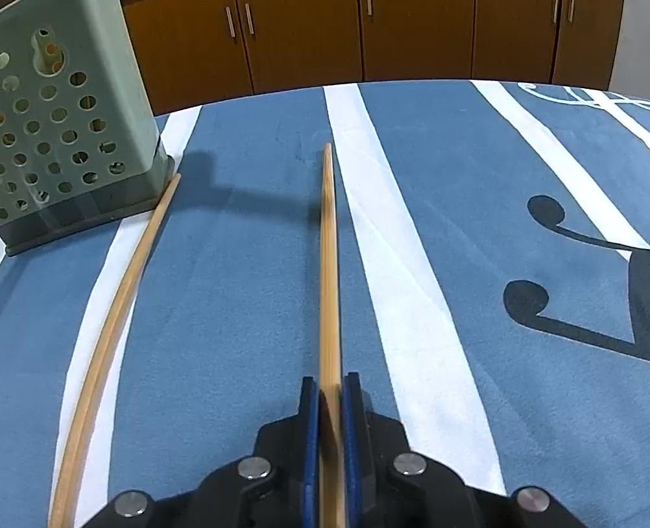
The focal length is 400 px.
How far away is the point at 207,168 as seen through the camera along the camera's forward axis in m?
0.243

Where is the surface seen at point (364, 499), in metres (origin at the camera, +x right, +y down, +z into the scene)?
(0.008, 0.047, 0.069)

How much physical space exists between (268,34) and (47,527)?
1.347 metres

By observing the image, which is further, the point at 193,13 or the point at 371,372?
the point at 193,13

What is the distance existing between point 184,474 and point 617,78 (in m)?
2.045

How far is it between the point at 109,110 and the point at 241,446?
0.171 m

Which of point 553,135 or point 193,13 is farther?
point 193,13

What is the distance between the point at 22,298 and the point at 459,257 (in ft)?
0.774

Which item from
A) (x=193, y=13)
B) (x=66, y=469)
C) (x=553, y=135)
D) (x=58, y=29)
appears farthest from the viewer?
(x=193, y=13)

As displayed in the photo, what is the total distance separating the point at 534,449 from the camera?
0.351 feet

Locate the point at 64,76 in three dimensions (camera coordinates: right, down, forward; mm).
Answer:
(-127, -95, 149)

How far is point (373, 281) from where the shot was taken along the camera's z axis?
6.47 inches

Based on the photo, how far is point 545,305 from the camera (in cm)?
14.7

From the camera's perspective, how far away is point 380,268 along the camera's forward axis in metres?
0.169

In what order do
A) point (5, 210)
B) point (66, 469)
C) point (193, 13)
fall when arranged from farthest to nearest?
point (193, 13) > point (5, 210) > point (66, 469)

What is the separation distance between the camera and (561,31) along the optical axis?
46.79 inches

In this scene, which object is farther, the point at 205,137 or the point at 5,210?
the point at 205,137

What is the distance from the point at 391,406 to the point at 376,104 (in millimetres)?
237

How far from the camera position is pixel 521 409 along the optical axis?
4.63 inches

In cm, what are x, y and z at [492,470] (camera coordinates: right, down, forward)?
(5.3, 6.4, 10.5)

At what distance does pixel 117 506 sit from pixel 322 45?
138.5 cm

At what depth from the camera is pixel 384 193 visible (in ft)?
0.679

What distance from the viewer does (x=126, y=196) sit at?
0.212 m
